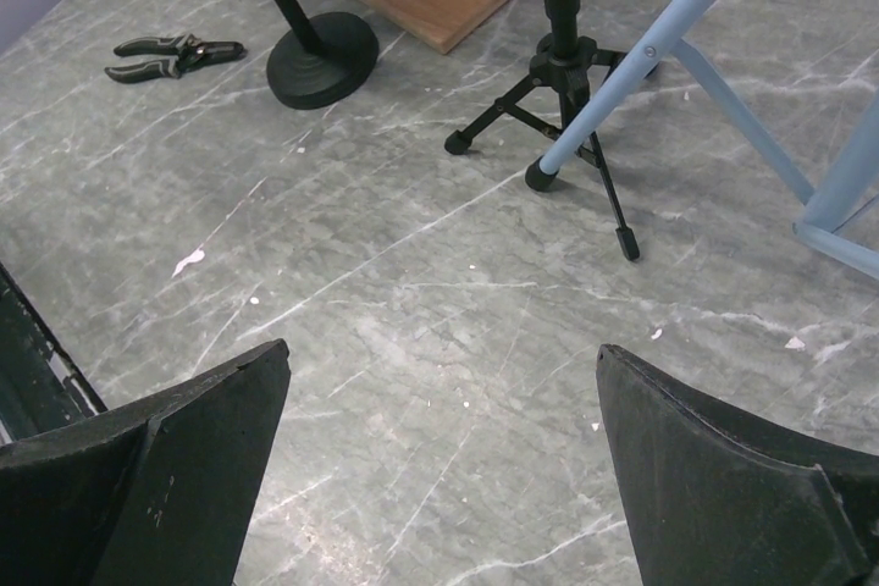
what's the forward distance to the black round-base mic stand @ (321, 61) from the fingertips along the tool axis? Looks like 385 millimeters.
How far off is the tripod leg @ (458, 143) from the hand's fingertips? Around 286 millimeters, I'd say.
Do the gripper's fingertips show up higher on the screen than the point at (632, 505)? Yes.
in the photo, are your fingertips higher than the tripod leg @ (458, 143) No.
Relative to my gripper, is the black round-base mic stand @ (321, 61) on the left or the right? The answer is left.
